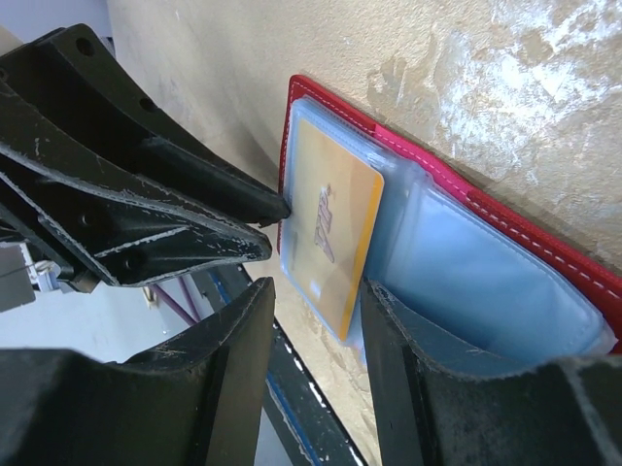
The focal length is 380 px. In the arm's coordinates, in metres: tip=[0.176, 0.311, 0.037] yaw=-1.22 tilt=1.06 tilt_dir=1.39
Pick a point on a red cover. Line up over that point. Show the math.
Red cover: pixel (601, 286)
Spot straight below the gripper: (345, 274)
Error right in the image ≈ 0.082 m
Error up in the image ≈ 0.032 m (measured parallel to the ground, though from here the point appears below the landing spot)
Image right, in the arm's axes = (cos(yaw), sin(yaw)) = (cos(-1.22), sin(-1.22)) = (0.344, -0.939)
Image up, in the arm's axes = (-sin(yaw), cos(yaw)) = (0.939, 0.344)
Move = error right × image right + error up × image up = 0.082 × (0.344, -0.939) + 0.032 × (0.939, 0.344) = (0.058, -0.066) m
Goal = tip + move = (0.176, 0.311) + (0.058, -0.066) = (0.234, 0.245) m
Distance to move = √(0.058² + (-0.066)²) = 0.088 m
Lined up already (within 0.02 m)? 0.088 ≥ 0.02, so no
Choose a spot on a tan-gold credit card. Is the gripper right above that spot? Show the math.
Tan-gold credit card: pixel (331, 186)
Spot straight below the gripper: (345, 274)
Error right in the image ≈ -0.009 m
Error up in the image ≈ 0.035 m
Image right, in the arm's axes = (cos(yaw), sin(yaw)) = (cos(-1.22), sin(-1.22)) = (0.344, -0.939)
Image up, in the arm's axes = (-sin(yaw), cos(yaw)) = (0.939, 0.344)
Move = error right × image right + error up × image up = -0.009 × (0.344, -0.939) + 0.035 × (0.939, 0.344) = (0.030, 0.020) m
Goal = tip + move = (0.176, 0.311) + (0.030, 0.020) = (0.206, 0.331) m
Distance to move = √(0.030² + 0.020²) = 0.036 m
Lined up (within 0.02 m)? 0.036 ≥ 0.02, so no
